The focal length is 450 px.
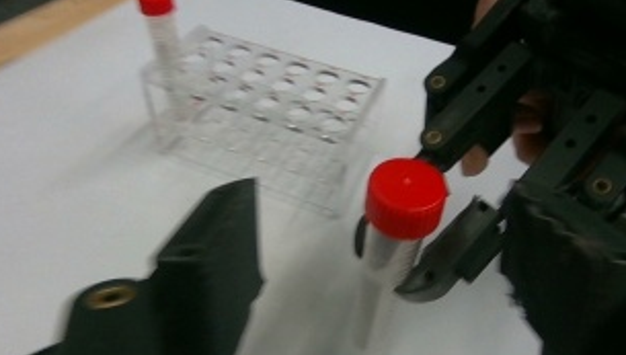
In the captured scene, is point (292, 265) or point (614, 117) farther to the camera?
point (292, 265)

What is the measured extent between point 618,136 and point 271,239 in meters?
0.222

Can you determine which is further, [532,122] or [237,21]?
[237,21]

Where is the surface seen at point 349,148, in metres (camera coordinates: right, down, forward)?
(0.024, -0.018, 0.287)

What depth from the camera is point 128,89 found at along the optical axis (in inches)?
16.51

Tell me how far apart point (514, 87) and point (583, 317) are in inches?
4.56

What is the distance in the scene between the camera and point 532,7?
0.515 ft

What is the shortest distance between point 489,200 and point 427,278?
226 mm

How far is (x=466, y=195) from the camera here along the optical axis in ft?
1.128

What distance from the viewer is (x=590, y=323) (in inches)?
2.67

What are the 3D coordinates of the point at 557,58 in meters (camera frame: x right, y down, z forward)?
(0.084, -0.041, 0.149)

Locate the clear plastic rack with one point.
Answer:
(265, 105)

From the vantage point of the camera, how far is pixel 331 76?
33.4cm

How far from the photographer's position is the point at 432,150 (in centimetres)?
15.8

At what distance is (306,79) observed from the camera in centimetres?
32.6

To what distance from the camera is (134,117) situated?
39.2 cm

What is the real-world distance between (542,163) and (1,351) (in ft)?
0.930

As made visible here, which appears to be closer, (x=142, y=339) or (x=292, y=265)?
(x=142, y=339)
